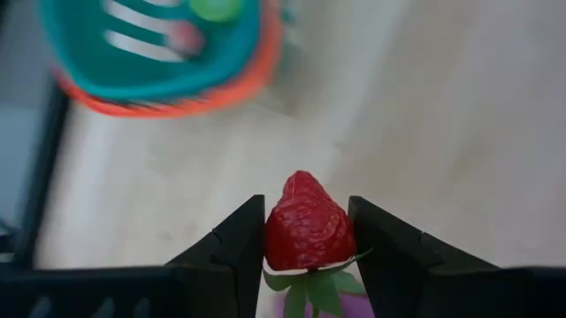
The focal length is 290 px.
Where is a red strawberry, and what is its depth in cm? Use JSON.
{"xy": [309, 230], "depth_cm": 8.7}
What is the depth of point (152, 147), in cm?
29.1
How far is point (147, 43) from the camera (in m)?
0.253
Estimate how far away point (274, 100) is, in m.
0.244
